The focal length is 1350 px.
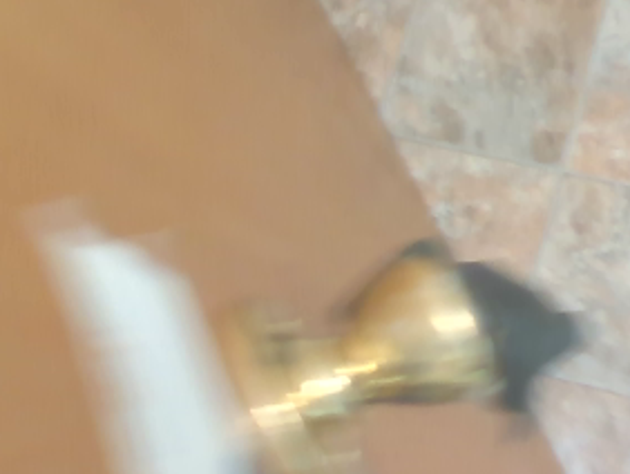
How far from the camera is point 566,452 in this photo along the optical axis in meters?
1.25

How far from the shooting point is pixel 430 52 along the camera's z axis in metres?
1.38

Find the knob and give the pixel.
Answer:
[392, 347]

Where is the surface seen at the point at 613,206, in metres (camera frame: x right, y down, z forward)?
(0.288, -0.028, 1.292)

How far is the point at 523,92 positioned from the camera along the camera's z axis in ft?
4.41

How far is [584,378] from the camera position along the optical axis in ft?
4.14

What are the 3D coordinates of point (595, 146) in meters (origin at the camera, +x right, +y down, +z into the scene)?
(0.275, -0.088, 1.311)

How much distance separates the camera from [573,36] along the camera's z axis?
1.34 metres

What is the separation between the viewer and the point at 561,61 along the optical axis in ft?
4.40

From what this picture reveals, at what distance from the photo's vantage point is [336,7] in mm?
1417

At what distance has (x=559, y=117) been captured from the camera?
1.33 metres

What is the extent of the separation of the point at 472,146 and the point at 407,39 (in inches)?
5.43
